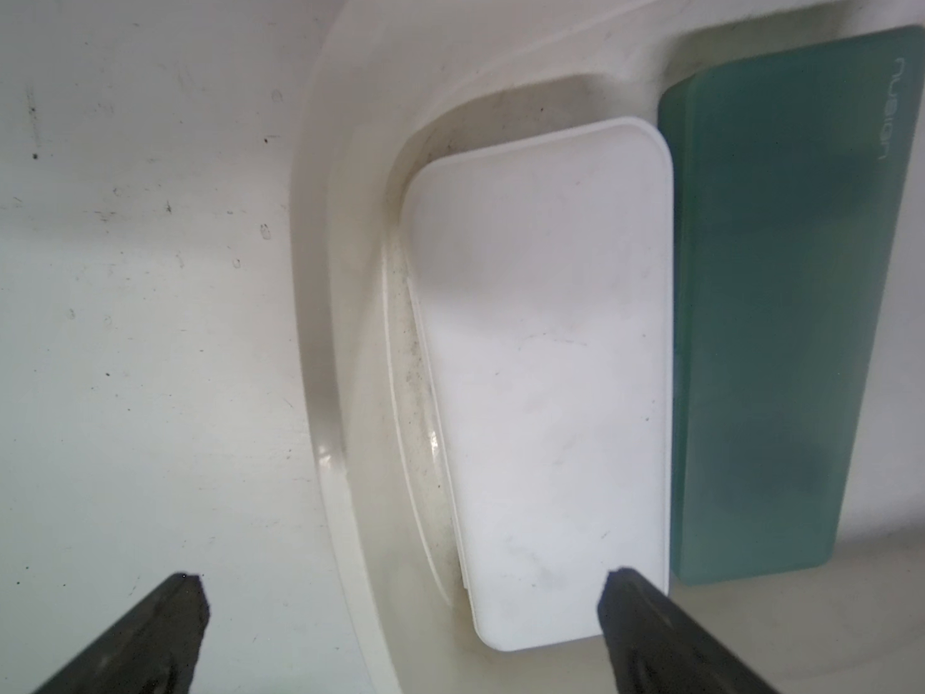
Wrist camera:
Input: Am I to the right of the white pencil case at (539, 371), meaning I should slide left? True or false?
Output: False.
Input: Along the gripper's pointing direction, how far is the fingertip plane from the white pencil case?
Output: 7.3 cm.
